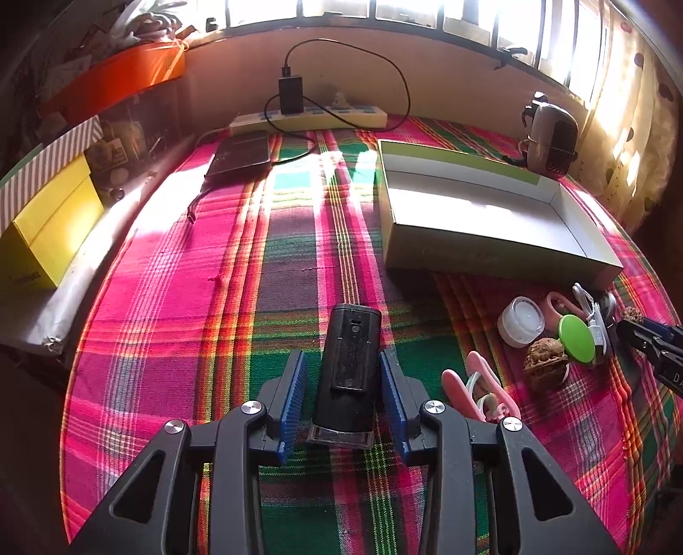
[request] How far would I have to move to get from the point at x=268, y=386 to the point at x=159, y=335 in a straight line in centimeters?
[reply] Approx. 9.5 centimeters.
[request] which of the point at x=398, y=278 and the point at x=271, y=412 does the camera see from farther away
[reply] The point at x=398, y=278.
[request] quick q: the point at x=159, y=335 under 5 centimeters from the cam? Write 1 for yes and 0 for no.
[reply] 0
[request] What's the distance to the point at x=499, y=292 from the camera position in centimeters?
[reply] Approx. 15.9 centimeters.
